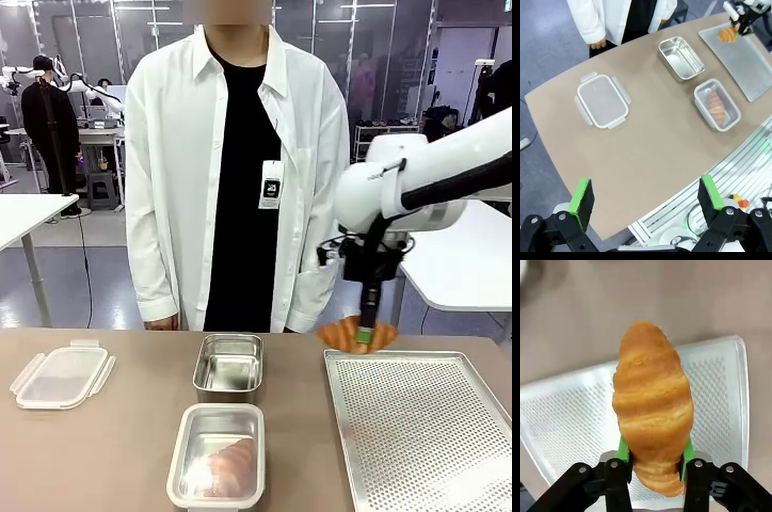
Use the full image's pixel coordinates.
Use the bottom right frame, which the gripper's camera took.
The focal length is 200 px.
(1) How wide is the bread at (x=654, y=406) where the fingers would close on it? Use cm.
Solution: 4.8
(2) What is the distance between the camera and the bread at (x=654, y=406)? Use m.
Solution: 0.110
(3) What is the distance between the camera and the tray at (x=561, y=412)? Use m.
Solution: 0.303
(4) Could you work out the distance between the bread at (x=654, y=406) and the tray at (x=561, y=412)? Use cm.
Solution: 24.9
